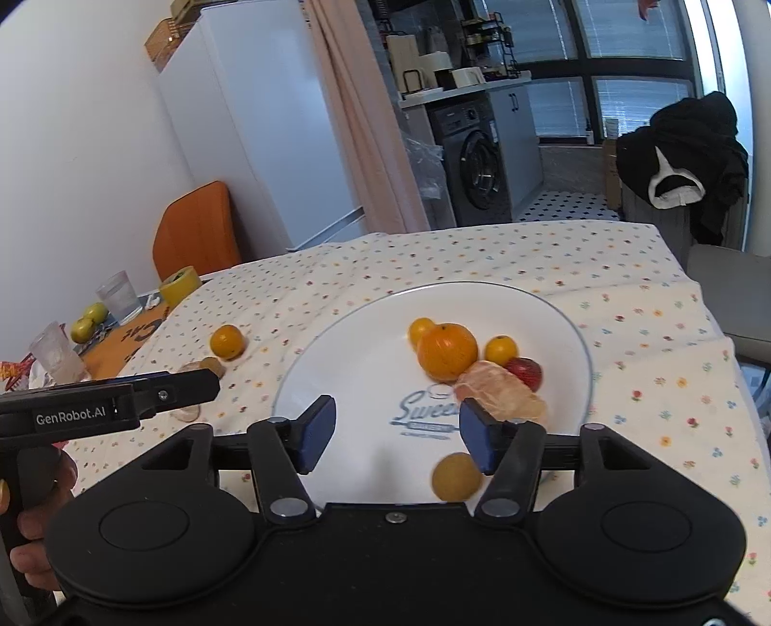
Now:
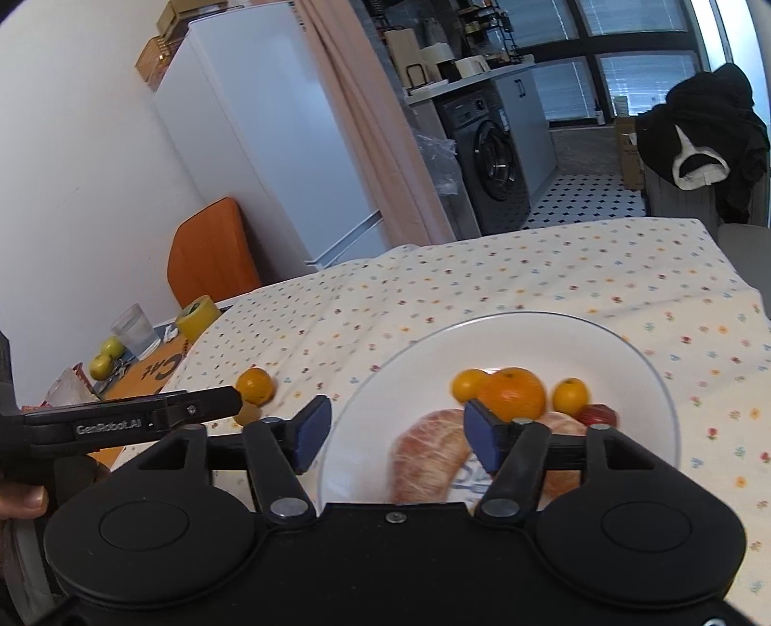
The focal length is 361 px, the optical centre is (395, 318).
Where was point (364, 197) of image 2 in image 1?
[348, 193]
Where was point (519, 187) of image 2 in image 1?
[502, 198]
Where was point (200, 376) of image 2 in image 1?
[178, 336]
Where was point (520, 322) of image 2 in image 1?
[463, 290]
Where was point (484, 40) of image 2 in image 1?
[484, 52]
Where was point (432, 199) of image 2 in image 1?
[415, 200]
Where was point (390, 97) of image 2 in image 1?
[384, 99]
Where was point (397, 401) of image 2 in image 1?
[349, 350]
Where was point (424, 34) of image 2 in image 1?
[426, 41]
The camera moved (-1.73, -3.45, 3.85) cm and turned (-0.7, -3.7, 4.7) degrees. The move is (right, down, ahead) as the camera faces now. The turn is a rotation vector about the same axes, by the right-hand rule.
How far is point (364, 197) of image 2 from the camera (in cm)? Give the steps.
In image 1: (348, 193)
Lens distortion: small
With the camera's turn undone = (348, 193) rotated by (0.7, 3.7, -4.7) degrees = (361, 192)
Parallax in y = 192 - 197 = -5 px, too small to triangulate
Depth ≈ 116.0 cm
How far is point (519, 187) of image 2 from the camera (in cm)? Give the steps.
In image 1: (502, 198)
Lens distortion: too large to triangulate
Depth ≈ 186.8 cm
